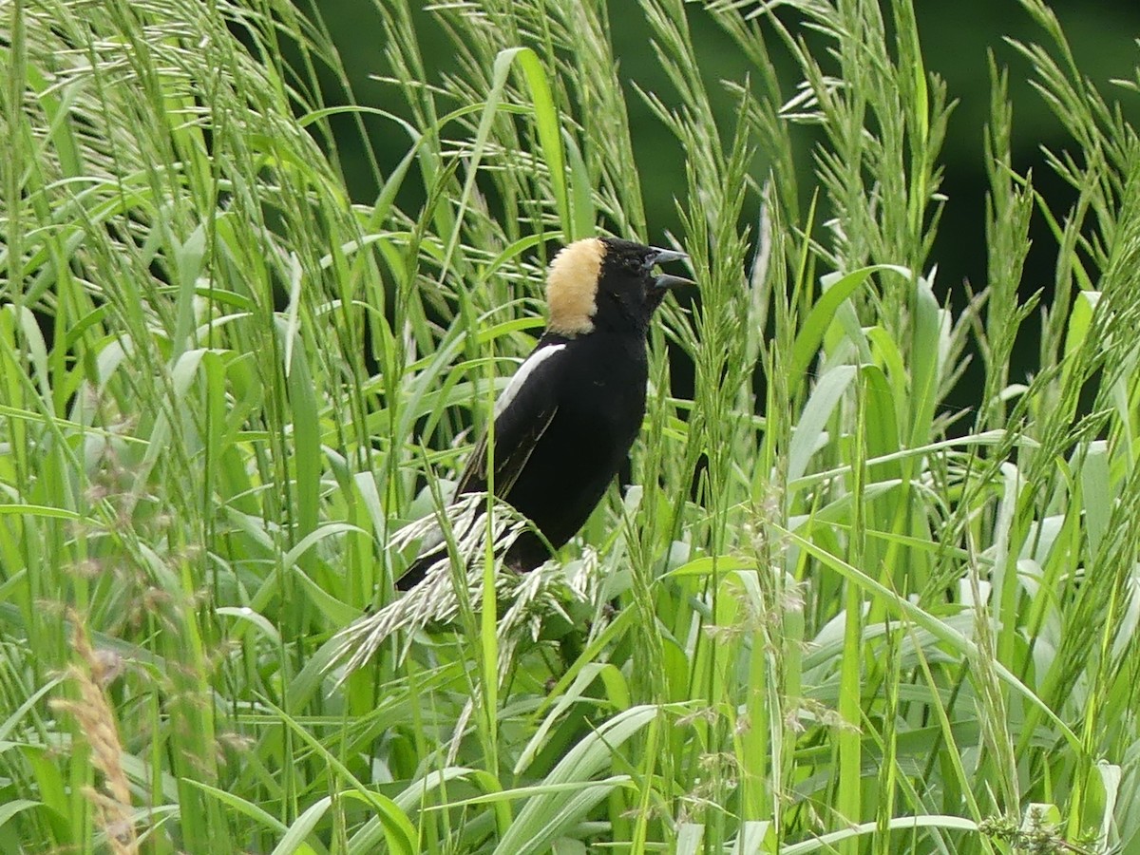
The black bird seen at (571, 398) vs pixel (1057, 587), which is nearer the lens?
pixel (1057, 587)

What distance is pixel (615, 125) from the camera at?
approximately 80.4 centimetres

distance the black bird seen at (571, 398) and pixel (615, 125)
approximately 22.9 centimetres

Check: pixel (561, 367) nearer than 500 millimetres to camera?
no

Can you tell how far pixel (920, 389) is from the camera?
approximately 81.0 centimetres

